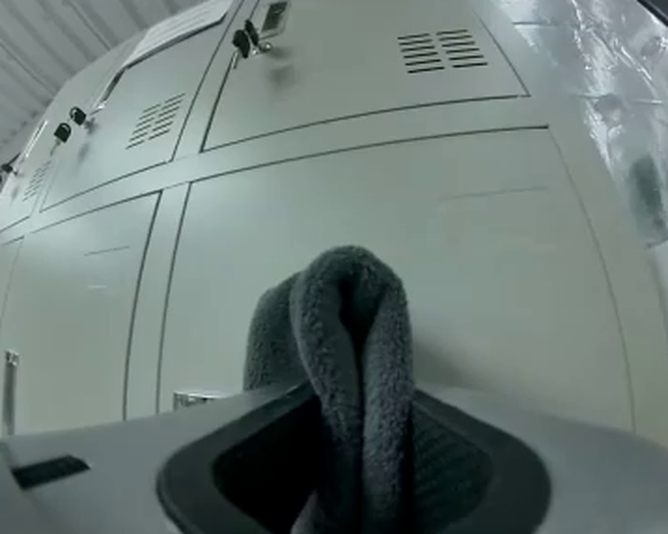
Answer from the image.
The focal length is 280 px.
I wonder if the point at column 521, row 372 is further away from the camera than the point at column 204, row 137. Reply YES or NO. NO.
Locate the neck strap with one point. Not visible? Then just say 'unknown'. unknown
